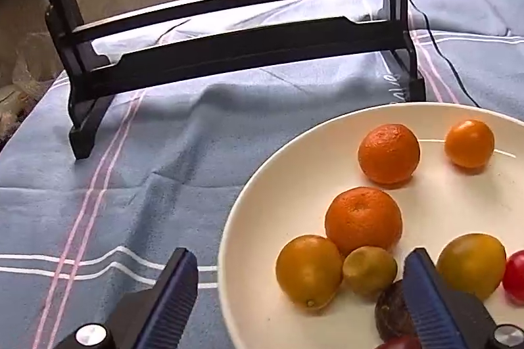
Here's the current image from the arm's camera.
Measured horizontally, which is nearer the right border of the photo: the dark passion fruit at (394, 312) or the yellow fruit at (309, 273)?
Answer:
the dark passion fruit
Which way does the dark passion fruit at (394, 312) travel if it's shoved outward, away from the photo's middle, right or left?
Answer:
right
